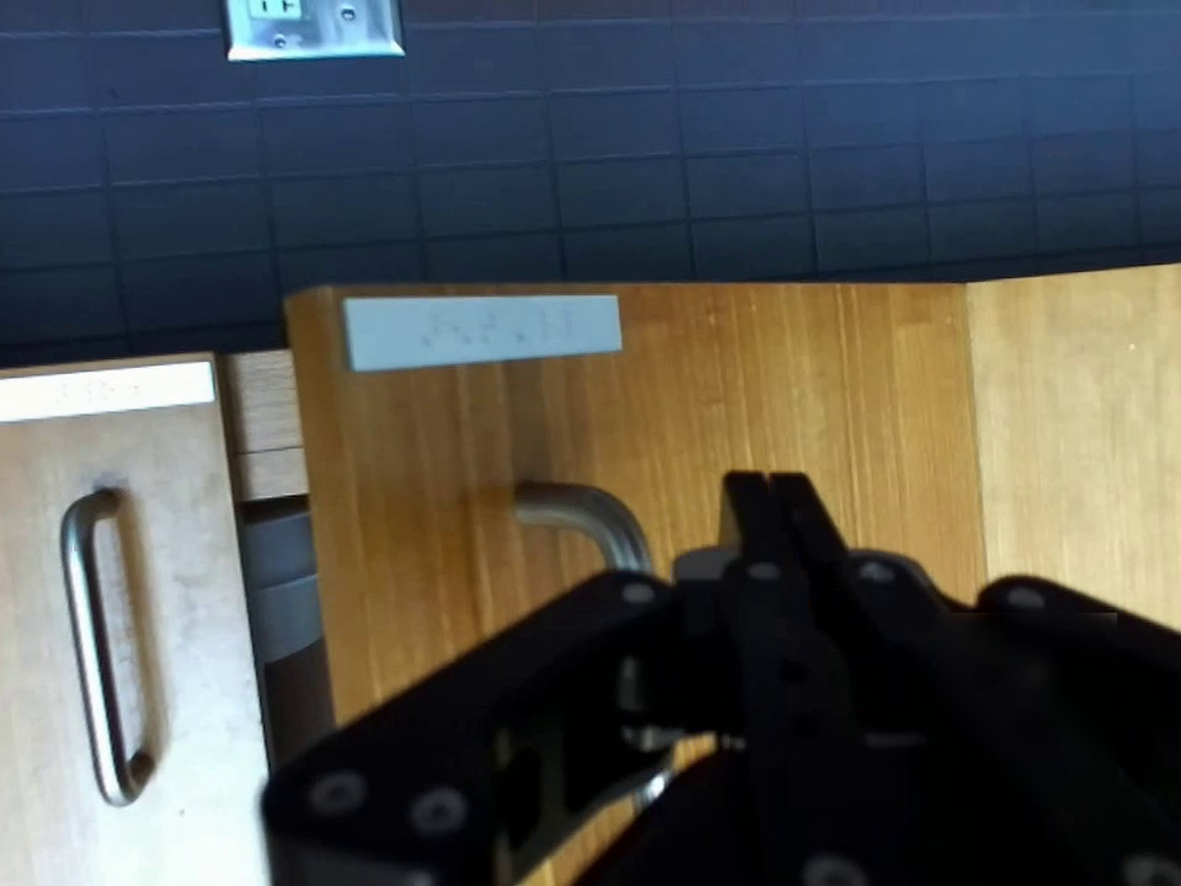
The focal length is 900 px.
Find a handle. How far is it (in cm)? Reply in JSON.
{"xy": [122, 773], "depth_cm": 29.5}
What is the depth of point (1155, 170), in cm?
74.2
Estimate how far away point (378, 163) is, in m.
0.628
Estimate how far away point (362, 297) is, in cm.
17.3
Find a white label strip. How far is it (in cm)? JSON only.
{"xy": [28, 398], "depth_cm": 31.3}
